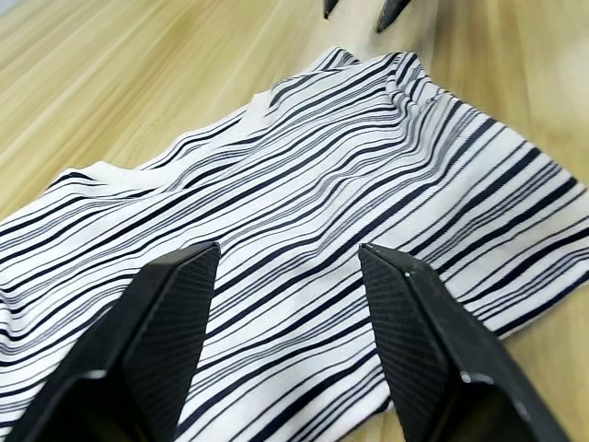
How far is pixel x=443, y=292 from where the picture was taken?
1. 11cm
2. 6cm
2
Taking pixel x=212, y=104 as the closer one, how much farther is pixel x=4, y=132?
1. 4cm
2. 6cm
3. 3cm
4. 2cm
2
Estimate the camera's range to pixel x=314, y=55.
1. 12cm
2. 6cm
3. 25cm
3
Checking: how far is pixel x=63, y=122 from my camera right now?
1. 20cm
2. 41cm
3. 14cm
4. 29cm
4
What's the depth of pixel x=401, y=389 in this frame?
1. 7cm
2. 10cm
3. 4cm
1
